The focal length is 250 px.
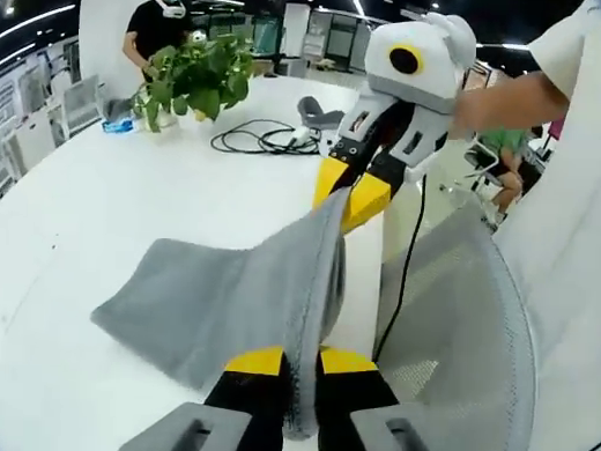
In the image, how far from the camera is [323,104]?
1058mm

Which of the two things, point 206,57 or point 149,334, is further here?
point 206,57

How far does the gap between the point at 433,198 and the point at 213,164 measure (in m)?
2.224

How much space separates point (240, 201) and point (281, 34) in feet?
5.699

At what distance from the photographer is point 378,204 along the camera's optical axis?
0.162 meters

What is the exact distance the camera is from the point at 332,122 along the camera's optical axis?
727 mm

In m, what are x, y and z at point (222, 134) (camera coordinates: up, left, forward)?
(0.269, 0.231, 0.667)

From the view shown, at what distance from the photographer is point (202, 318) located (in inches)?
10.25

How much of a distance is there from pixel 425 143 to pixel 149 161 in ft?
2.038

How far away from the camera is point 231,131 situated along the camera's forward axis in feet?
2.274

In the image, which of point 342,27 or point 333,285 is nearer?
point 333,285

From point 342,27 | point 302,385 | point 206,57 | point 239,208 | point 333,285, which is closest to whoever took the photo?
point 302,385

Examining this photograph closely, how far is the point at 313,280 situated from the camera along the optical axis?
0.120m

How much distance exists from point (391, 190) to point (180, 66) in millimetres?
640

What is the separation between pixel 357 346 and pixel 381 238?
219mm

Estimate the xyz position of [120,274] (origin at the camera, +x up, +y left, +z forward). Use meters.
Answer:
(-0.071, 0.280, 0.300)

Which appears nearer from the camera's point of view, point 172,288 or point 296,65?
point 172,288

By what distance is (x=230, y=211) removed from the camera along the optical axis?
43.6cm

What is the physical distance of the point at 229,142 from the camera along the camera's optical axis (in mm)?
634

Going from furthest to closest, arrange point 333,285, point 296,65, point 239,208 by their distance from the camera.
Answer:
point 296,65, point 239,208, point 333,285

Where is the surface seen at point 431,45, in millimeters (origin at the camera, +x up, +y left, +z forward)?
(128, -89, 119)

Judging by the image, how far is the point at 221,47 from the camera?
51.4 cm
